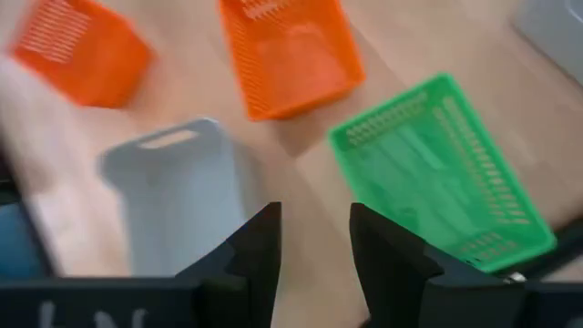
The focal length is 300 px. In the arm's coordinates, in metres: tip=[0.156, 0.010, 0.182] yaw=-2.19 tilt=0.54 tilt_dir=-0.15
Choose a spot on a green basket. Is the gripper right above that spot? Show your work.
Green basket: pixel (437, 164)
Where the gripper would land: (354, 206)
Offset right in the image ≈ 0.080 m
Offset up in the image ≈ 0.040 m
Image right, in the arm's axes = (cos(yaw), sin(yaw)) = (cos(-2.19), sin(-2.19)) = (-0.580, -0.814)
Image up, in the arm's axes = (-sin(yaw), cos(yaw)) = (0.814, -0.580)
Move = offset right × image right + offset up × image up = 0.080 × (-0.580, -0.814) + 0.040 × (0.814, -0.580) = (-0.014, -0.088) m
New position = tip + move = (0.156, 0.010) + (-0.014, -0.088) = (0.142, -0.078) m
Distance to move = √((-0.014)² + (-0.088)²) = 0.089 m
Lined up (within 0.02 m)? 0.089 ≥ 0.02, so no
